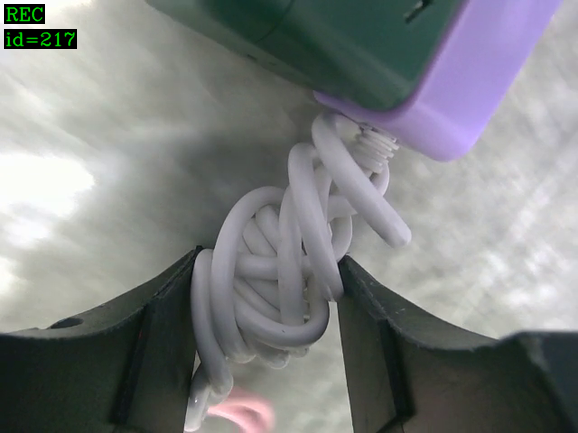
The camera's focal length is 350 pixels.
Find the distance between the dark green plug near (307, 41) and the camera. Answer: around 7.4 cm
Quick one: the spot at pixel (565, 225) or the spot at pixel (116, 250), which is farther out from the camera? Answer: the spot at pixel (565, 225)
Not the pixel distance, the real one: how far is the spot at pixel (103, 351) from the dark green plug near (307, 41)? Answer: around 7.2 cm
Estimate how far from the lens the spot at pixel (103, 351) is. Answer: around 6.3 cm
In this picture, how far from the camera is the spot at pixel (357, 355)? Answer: around 10.3 cm
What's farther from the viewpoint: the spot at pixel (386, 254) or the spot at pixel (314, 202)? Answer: the spot at pixel (386, 254)
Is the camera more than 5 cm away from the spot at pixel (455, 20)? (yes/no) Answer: yes
